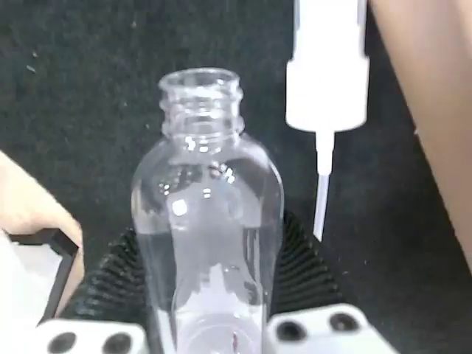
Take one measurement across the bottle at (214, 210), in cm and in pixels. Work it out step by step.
Real size ≈ 5.0 cm
Edge pixels: (132, 210), (282, 210)
Apparent size = 282 - 132 = 150 px
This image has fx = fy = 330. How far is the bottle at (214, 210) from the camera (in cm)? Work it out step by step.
Distance = focal length × real size / apparent size = 330 × 5.0 / 150 = 11.0 cm
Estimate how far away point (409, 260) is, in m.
0.14
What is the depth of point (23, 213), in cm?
14.2
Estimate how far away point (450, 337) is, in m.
0.16
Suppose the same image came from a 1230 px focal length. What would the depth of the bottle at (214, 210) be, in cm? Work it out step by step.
Distance = focal length × real size / apparent size = 1230 × 5.0 / 150 = 41.0 cm
